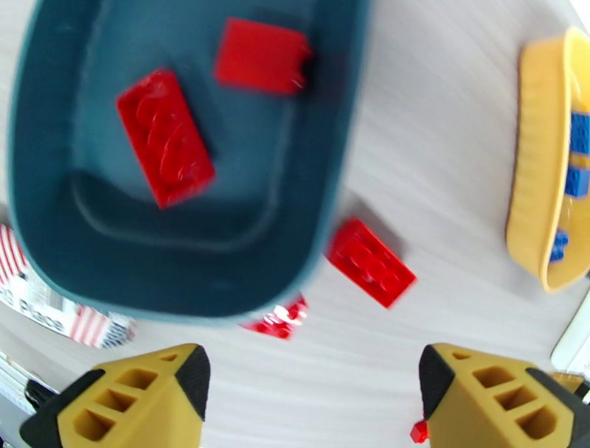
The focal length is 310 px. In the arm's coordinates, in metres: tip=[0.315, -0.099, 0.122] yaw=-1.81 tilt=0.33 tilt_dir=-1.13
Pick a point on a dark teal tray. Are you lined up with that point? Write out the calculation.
Dark teal tray: at (232, 250)
Spot straight below the gripper: (279, 290)
Gap right in the picture: about -0.019 m
Gap up in the picture: about 0.002 m
Picture right, in the arm's axes = (cos(yaw), sin(yaw)) = (cos(-1.81), sin(-1.81)) = (-0.237, -0.972)
Picture up, in the arm's axes = (-sin(yaw), cos(yaw)) = (0.972, -0.237)
Move = gap right * picture right + gap up * picture up = -0.019 * (-0.237, -0.972) + 0.002 * (0.972, -0.237) = (0.006, 0.018) m
Target = tip + move = (0.315, -0.099) + (0.006, 0.018) = (0.321, -0.081) m
Length of the move = sqrt(0.006^2 + 0.018^2) = 0.019 m
Lined up (within 0.02 m)? 0.019 < 0.02, so yes
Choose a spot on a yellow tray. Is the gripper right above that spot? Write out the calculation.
Yellow tray: at (531, 235)
Spot straight below the gripper: (279, 290)
Gap right in the picture: about 0.215 m
Gap up in the picture: about 0.000 m
Picture right, in the arm's axes = (cos(yaw), sin(yaw)) = (cos(-1.81), sin(-1.81)) = (-0.237, -0.972)
Picture up, in the arm's axes = (-sin(yaw), cos(yaw)) = (0.972, -0.237)
Move = gap right * picture right + gap up * picture up = 0.215 * (-0.237, -0.972) + 0.000 * (0.972, -0.237) = (-0.051, -0.209) m
Target = tip + move = (0.315, -0.099) + (-0.051, -0.209) = (0.264, -0.308) m
Length of the move = sqrt((-0.051)^2 + (-0.209)^2) = 0.215 m
Lined up (within 0.02 m)? 0.215 >= 0.02, so no
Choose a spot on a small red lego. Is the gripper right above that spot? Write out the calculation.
Small red lego: at (357, 253)
Spot straight below the gripper: (279, 290)
Gap right in the picture: about 0.057 m
Gap up in the picture: about -0.003 m
Picture right, in the arm's axes = (cos(yaw), sin(yaw)) = (cos(-1.81), sin(-1.81)) = (-0.237, -0.972)
Picture up, in the arm's axes = (-sin(yaw), cos(yaw)) = (0.972, -0.237)
Move = gap right * picture right + gap up * picture up = 0.057 * (-0.237, -0.972) + (-0.003) * (0.972, -0.237) = (-0.016, -0.055) m
Target = tip + move = (0.315, -0.099) + (-0.016, -0.055) = (0.299, -0.154) m
Length of the move = sqrt((-0.016)^2 + (-0.055)^2) = 0.057 m
Lined up (within 0.02 m)? 0.057 >= 0.02, so no
